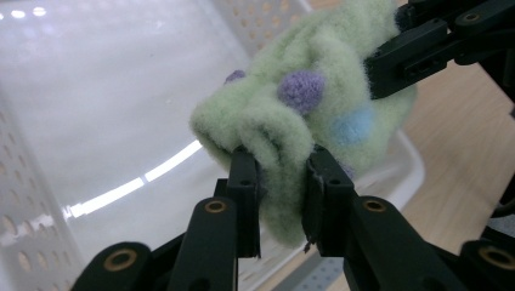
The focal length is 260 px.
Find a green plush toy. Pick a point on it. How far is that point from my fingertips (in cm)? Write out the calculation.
Where the fingertips would meet: at (280, 163), depth ≈ 11.4 cm
Green plush toy: at (287, 106), depth ≈ 9.1 cm
Forward = object depth - fingertip depth = 9.1 - 11.4 = -2.3 cm
Right of the fingertips ≈ 0.1 cm
Down from the fingertips ≈ -2.1 cm
Total distance = √(forward² + right² + down²) = √((-2.3)² + 0.1² + (-2.1)²) = 3.1 cm
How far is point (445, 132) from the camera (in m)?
0.340
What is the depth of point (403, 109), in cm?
11.8
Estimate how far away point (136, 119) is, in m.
0.200
